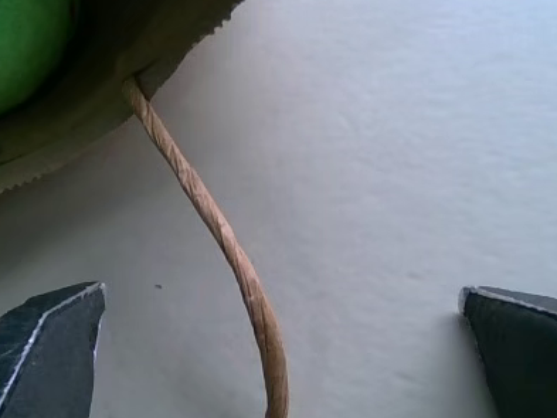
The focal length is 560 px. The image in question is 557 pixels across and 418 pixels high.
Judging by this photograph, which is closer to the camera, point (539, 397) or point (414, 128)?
point (539, 397)

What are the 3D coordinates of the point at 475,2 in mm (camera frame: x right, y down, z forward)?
(51, -53, 151)

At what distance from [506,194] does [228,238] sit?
0.06m

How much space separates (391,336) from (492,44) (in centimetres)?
7.9

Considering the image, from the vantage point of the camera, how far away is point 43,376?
2.76 inches

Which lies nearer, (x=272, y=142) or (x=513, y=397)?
(x=513, y=397)

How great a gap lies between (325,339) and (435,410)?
0.077ft

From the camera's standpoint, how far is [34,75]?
138mm

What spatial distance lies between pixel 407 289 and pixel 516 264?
2.1cm

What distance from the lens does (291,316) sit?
0.11 meters

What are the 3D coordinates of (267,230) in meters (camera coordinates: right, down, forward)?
(-0.003, 0.005, 0.125)

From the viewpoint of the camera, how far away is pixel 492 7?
148 millimetres

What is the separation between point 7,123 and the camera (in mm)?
142

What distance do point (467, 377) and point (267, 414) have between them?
3.7cm

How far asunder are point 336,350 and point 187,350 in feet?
0.10

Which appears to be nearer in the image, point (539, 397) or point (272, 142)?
point (539, 397)

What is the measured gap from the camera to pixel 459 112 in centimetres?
13.2

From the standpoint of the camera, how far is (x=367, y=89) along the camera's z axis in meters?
0.14

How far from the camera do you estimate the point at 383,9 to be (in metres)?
0.16

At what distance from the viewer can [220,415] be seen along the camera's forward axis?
0.344 feet

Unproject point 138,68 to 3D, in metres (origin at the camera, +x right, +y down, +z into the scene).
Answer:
(-0.032, -0.032, 0.128)
